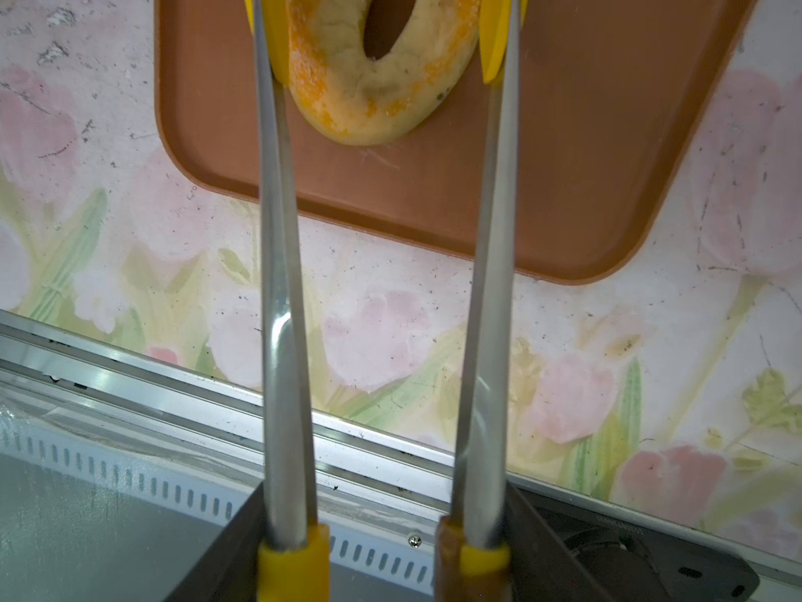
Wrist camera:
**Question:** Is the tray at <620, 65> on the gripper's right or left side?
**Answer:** Right

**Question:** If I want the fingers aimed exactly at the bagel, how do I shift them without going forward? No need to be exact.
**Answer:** Left: 1 cm and up: 9 cm

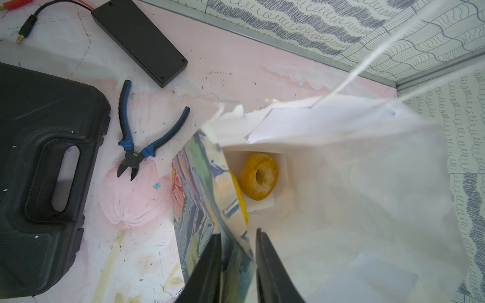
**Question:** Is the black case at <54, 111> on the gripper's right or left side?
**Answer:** Left

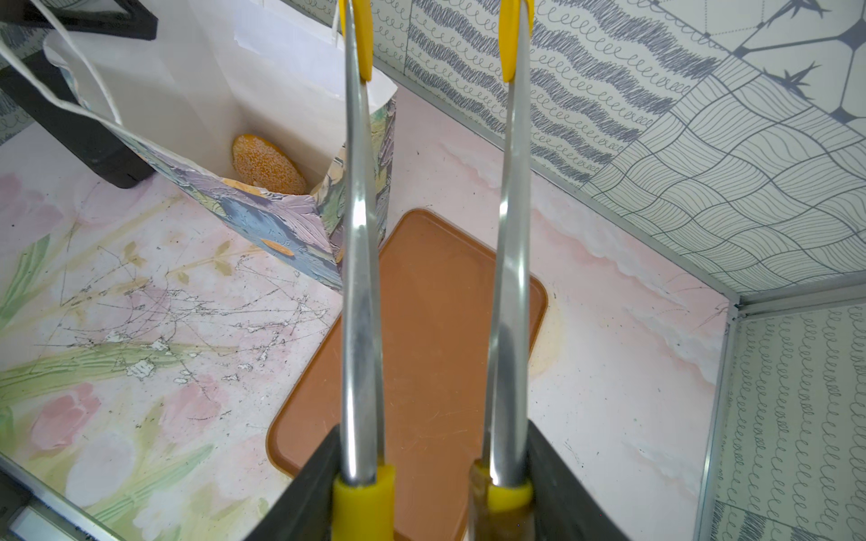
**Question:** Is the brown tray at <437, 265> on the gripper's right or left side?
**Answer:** Right

